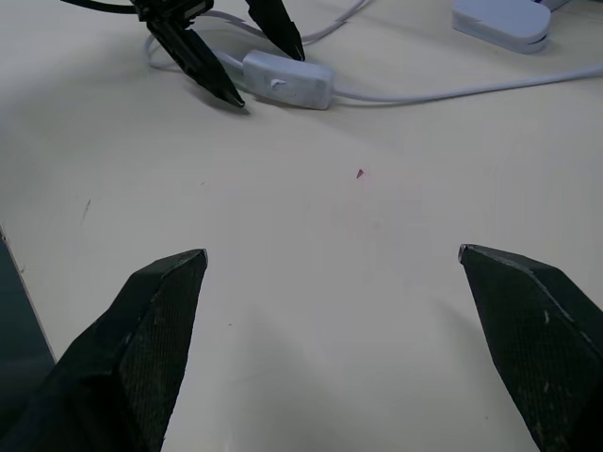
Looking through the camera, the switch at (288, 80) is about 244 mm away.
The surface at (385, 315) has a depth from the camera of 159 mm.
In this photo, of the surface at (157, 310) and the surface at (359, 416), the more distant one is the surface at (359, 416).
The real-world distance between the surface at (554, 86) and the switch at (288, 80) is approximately 179 mm.
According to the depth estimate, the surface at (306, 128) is 243 mm from the camera.
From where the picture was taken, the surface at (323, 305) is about 164 mm away.
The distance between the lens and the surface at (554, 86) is 247 mm.
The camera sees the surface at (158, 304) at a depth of 69 mm.
